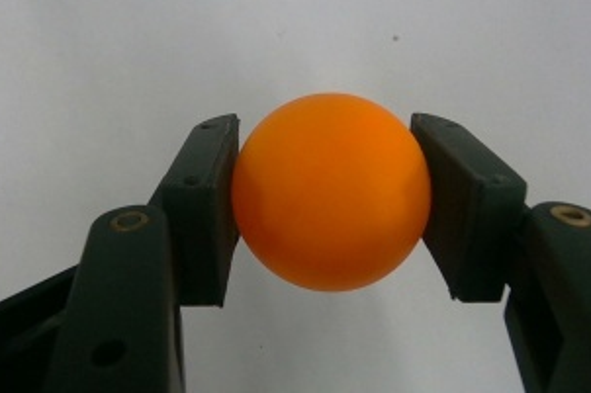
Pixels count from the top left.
- the small smooth orange ball width (real) (m): 0.042
- camera range to the small smooth orange ball (m): 0.084
